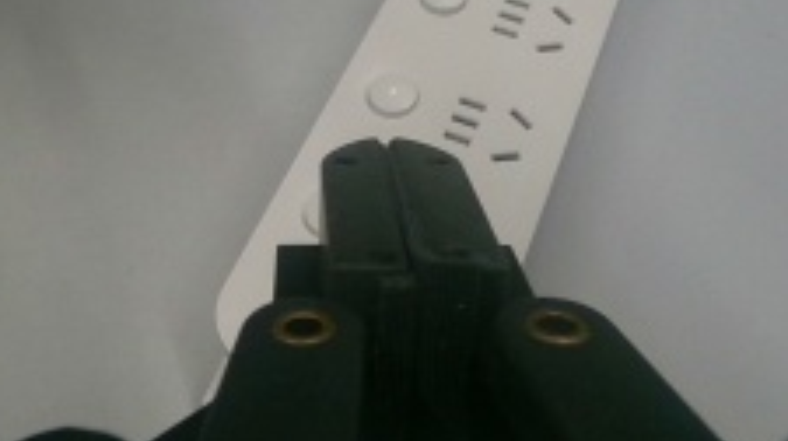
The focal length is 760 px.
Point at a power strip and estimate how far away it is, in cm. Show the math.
Position in the image: (467, 75)
Endpoints: (348, 72), (549, 185)
Size in pixels = sqrt((549 - 348)^2 + (185 - 72)^2) = 231 px
Actual size: about 6.7 cm
Depth = focal length * actual size / size in pixels = 760 * 6.7 / 231 = 22.0 cm
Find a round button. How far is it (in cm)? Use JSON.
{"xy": [394, 92], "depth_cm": 22.4}
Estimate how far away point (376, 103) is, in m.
0.22
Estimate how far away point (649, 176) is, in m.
0.24
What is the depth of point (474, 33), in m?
0.24
